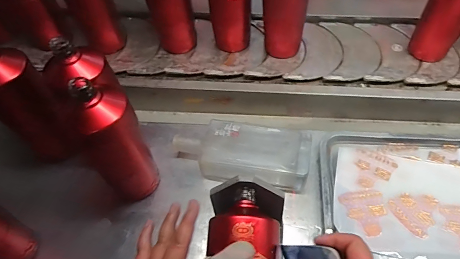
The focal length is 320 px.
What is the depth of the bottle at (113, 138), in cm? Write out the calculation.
Edges: (83, 77), (133, 201)
Physical span ≈ 18.5 cm
Apparent span = √((133 - 83)² + (201 - 77)²) = 134 px
Distance = focal length · physical span / apparent span = 320 · 18.5 / 134 = 44.2 cm
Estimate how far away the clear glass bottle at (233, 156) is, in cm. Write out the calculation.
Edges: (173, 144), (310, 164)
Physical span ≈ 22.4 cm
Apparent span = √((310 - 173)² + (164 - 144)²) = 138 px
Distance = focal length · physical span / apparent span = 320 · 22.4 / 138 = 51.9 cm
